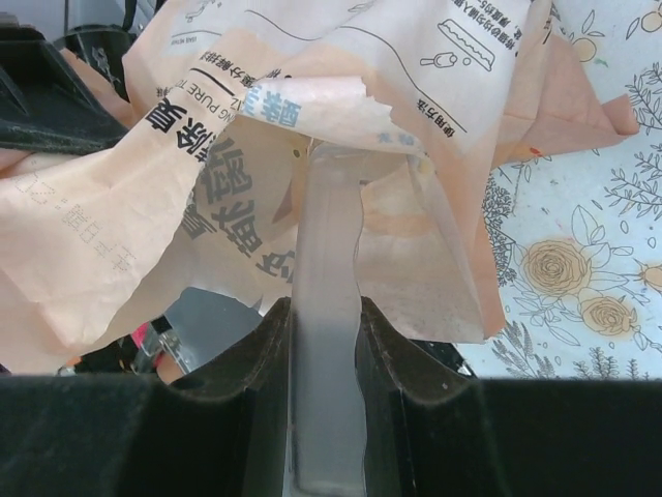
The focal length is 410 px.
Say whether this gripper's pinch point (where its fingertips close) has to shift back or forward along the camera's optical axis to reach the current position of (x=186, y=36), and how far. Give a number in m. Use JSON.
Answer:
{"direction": "forward", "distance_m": 0.038}

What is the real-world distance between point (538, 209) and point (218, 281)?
20.4 centimetres

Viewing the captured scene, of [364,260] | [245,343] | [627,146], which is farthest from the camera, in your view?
[627,146]

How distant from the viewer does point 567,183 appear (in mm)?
241

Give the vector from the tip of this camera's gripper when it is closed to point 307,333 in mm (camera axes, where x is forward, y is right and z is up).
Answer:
(-24, -6, -6)

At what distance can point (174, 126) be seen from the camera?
0.136 m

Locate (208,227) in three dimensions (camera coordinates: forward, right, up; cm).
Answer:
(17.6, -5.3, 1.1)

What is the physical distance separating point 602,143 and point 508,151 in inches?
2.18

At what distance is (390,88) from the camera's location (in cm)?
13.6

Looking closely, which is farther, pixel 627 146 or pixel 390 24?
pixel 627 146

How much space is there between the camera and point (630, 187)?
222mm

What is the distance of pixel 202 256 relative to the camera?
163 millimetres

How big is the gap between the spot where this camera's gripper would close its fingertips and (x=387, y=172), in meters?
0.054

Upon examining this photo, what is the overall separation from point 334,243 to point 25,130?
114 mm

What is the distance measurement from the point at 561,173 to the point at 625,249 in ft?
0.186

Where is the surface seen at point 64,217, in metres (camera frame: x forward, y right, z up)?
(0.131, -0.087, 0.011)

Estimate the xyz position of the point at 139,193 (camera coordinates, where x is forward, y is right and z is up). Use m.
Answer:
(0.133, -0.063, 0.020)

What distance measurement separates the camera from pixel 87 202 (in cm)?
13.2

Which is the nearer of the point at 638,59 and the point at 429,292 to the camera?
the point at 429,292

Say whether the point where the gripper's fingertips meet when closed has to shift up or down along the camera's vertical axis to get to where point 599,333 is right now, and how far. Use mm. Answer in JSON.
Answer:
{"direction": "down", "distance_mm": 33}

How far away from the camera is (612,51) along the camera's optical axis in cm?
20.7

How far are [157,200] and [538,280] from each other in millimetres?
244

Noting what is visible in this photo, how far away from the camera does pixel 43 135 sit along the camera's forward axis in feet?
0.457

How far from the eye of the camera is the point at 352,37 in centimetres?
13.3

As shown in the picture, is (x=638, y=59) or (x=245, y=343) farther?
(x=638, y=59)

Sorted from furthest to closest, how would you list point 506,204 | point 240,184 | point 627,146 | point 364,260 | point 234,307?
point 234,307
point 506,204
point 627,146
point 240,184
point 364,260

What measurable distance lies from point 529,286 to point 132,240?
25.1cm
